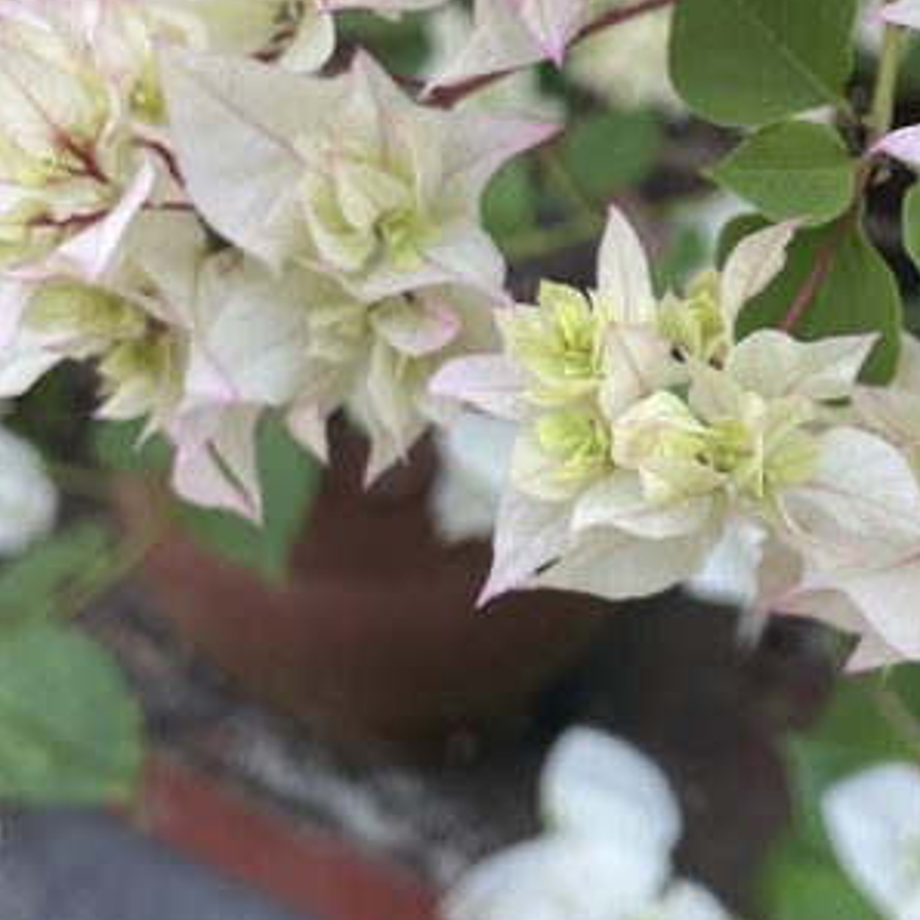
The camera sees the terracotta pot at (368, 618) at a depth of 41 in.
